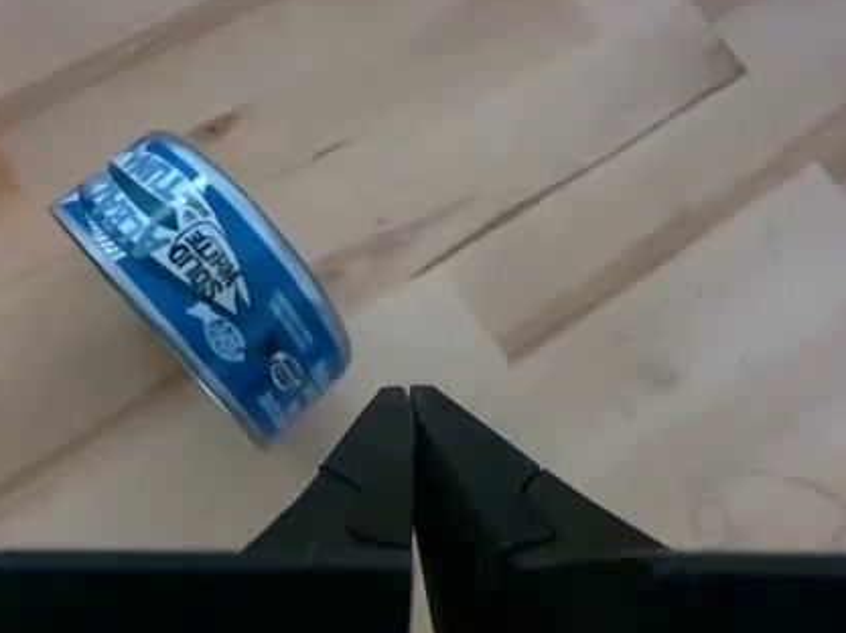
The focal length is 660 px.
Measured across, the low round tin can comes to 3.3 cm.
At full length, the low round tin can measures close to 7.4 cm.
